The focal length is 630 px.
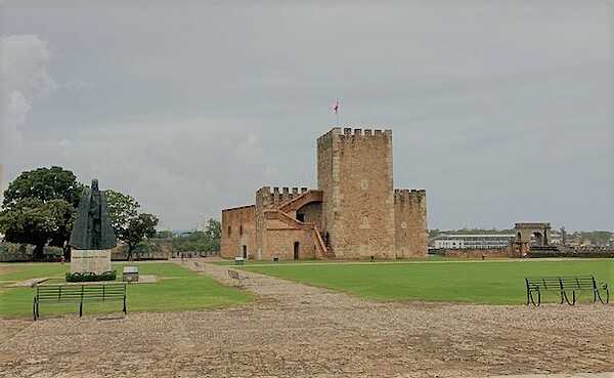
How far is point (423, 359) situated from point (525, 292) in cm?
1055

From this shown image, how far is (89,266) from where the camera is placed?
24.8 m

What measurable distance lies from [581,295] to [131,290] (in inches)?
516

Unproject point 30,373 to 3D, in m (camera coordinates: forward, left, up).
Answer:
(7.79, 3.41, -2.27)

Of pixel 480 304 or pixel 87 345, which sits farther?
pixel 480 304

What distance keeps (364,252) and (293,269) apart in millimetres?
18230

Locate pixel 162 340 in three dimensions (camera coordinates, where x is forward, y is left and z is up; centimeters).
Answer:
(1014, 232, -243)

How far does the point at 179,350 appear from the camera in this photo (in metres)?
9.20

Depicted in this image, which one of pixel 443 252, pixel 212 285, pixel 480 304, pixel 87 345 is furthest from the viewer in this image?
pixel 443 252

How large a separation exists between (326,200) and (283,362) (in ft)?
141

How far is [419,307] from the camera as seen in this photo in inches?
572

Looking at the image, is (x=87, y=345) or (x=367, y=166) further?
(x=367, y=166)

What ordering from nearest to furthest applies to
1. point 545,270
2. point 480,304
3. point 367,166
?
1. point 480,304
2. point 545,270
3. point 367,166

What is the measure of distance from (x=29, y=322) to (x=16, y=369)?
16.1ft

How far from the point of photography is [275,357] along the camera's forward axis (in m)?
8.69

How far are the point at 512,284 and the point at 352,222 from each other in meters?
29.0

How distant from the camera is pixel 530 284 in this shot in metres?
18.6

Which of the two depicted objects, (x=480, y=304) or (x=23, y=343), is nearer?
(x=23, y=343)

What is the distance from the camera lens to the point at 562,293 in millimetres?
15625

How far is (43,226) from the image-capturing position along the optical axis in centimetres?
4819

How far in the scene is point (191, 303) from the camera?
15.8 m

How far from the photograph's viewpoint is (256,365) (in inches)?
321

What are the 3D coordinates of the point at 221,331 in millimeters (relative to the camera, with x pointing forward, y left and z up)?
(11109, 1499, -2495)
